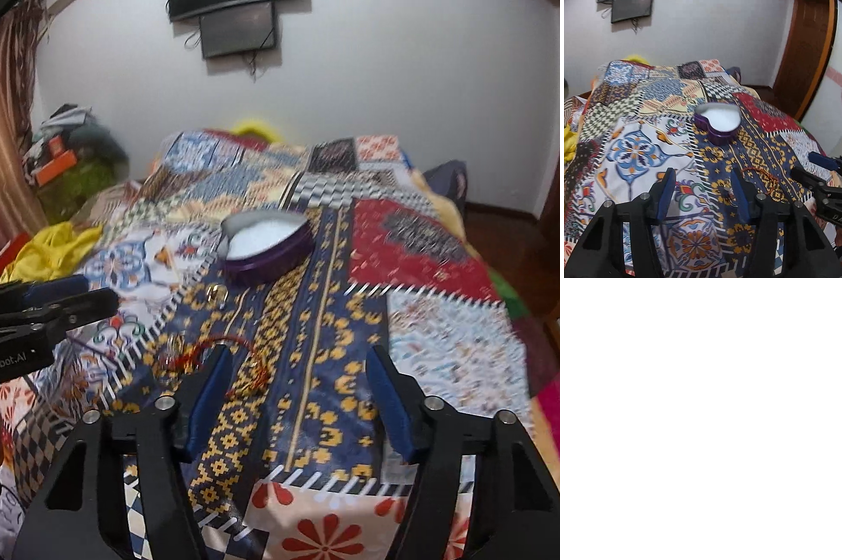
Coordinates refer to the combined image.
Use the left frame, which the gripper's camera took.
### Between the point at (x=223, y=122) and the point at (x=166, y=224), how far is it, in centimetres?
~127.9 centimetres.

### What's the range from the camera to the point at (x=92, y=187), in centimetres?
~132.9 centimetres.

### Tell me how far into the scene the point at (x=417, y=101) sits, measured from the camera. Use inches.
~41.7 inches.

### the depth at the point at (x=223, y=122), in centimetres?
~131.5 centimetres.

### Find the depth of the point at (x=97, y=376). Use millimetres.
~157 millimetres.

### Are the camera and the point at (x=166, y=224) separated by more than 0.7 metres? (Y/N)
N.

